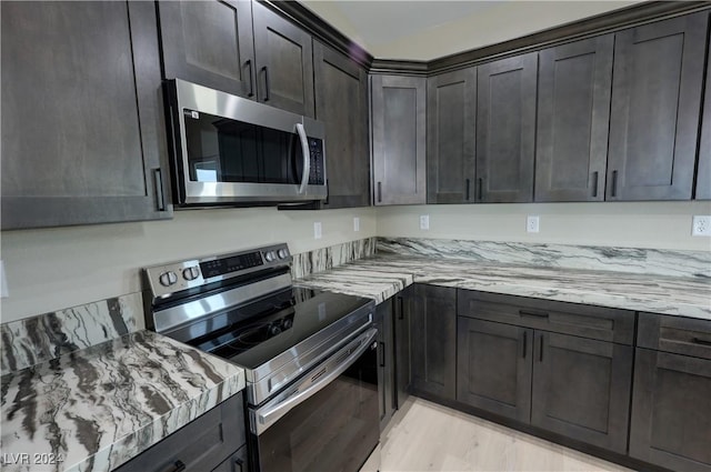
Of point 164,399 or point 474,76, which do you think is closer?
point 164,399

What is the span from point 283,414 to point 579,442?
5.56 feet

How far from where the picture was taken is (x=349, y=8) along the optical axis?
7.52ft

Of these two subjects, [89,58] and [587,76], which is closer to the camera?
[89,58]

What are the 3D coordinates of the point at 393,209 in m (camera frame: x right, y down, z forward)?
(0.33, -0.23, 2.80)

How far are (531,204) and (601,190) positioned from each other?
0.46 m

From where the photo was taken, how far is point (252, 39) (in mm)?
1341

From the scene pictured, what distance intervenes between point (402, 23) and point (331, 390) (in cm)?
254

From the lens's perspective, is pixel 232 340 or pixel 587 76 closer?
pixel 232 340

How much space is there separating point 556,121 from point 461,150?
545 millimetres

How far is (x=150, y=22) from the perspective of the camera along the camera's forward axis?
1.00 metres

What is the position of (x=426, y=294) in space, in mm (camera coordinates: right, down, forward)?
(441, 368, 2057)

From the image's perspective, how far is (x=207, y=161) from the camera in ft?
3.78

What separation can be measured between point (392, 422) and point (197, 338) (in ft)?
4.62

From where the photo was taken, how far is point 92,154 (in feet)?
2.92

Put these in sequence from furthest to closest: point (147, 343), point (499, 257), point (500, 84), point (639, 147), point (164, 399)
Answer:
point (499, 257), point (500, 84), point (639, 147), point (147, 343), point (164, 399)

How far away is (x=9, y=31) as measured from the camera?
74 centimetres

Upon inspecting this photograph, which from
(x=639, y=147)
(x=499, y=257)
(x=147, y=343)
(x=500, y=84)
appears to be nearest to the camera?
(x=147, y=343)

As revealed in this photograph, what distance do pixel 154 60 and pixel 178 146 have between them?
0.86ft

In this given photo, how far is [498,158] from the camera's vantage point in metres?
2.08

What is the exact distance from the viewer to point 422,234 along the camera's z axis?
2.69 meters

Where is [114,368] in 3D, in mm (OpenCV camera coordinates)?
(-729, 401, 996)

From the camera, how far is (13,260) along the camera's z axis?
1008 mm
